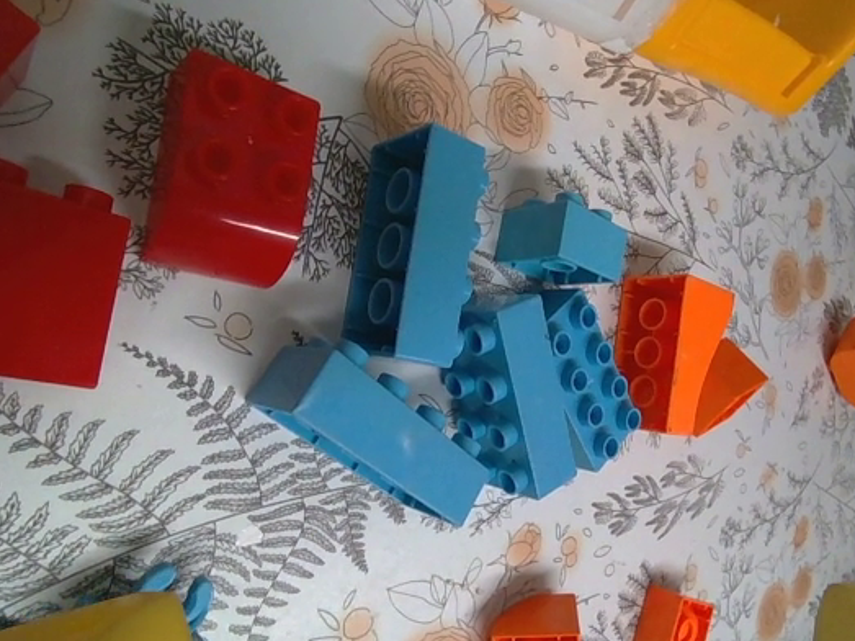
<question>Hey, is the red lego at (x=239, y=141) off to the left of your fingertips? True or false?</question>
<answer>True</answer>
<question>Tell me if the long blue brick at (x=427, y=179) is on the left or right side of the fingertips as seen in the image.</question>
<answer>Left</answer>
